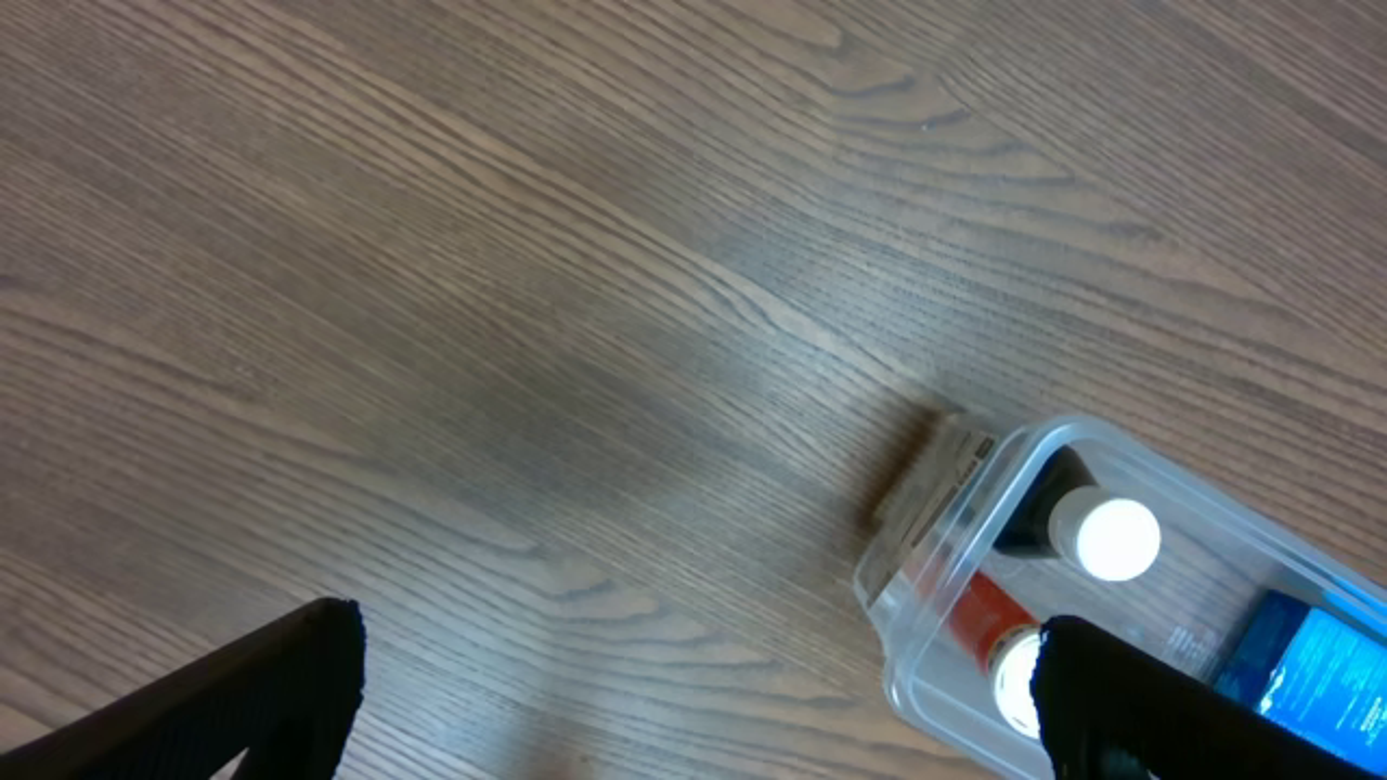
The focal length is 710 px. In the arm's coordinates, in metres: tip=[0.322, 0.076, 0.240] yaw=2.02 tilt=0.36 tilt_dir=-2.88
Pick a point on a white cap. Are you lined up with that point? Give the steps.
White cap: pixel (1106, 529)
Going straight down, the gripper lands at: (658, 411)
Gap right in the image ≈ 0.151 m
Gap up in the image ≈ -0.026 m
Image right, in the arm's axes = (cos(yaw), sin(yaw)) = (cos(2.02), sin(2.02)) = (-0.434, 0.901)
Image up, in the arm's axes = (-sin(yaw), cos(yaw)) = (-0.901, -0.434)
Move = gap right · image right + gap up · image up = 0.151 · (-0.434, 0.901) + (-0.026) · (-0.901, -0.434) = (-0.042, 0.147) m
Target = tip + move = (0.322, 0.076) + (-0.042, 0.147) = (0.280, 0.223) m
Distance to move = √((-0.042)² + 0.147²) = 0.153 m
Lined up (within 0.02 m)? 0.153 ≥ 0.02, so no
